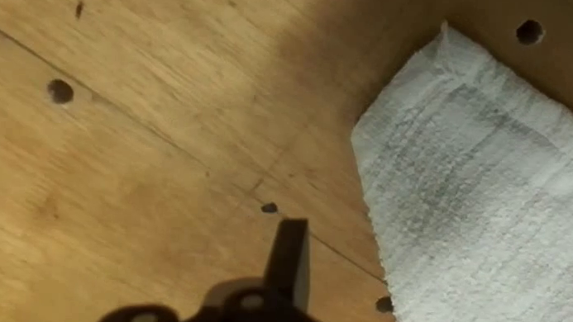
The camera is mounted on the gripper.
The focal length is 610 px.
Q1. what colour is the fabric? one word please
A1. white

Q2. In this picture, how far from the camera is the towel @ (522, 245)? Report lengths in cm. Reply in plain English.
A2. Estimated at 24.5 cm.

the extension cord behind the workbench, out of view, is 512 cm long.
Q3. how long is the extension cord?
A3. the extension cord is 512 cm long.

Q4. Pick the nearer of the surface at (492, 288) and the surface at (534, 88). Reply in plain English.
A4. Looks like the surface at (534, 88).

Q5. Is the surface at (210, 144) nearer than 20 cm to the camera or not? Answer yes or no.
A5. No.

Q6. So how far away from us is the surface at (412, 38) in this picture? Report lengths in cm. Reply in plain English.
A6. Close to 21.5 cm.

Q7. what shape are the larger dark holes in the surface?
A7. roughly round

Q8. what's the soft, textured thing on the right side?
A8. it looks like a cloth towel.

